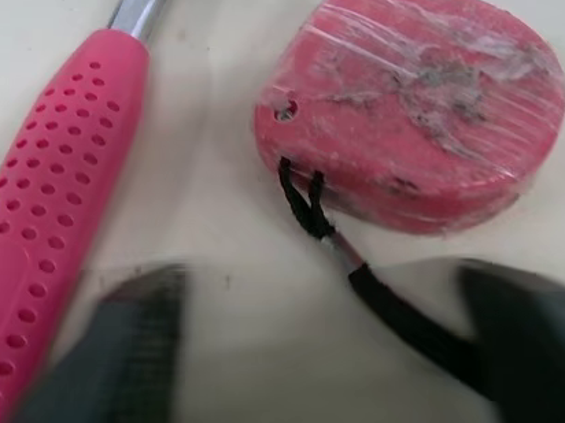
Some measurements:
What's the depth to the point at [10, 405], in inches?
approximately 3.1 in
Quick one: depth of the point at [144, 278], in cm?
approximately 9.7 cm
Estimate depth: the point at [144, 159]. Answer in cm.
approximately 11.1 cm
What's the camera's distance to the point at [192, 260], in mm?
approximately 100 mm
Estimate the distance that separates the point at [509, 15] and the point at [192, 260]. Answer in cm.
approximately 8.2 cm
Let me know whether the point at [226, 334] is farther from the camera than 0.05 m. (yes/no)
yes
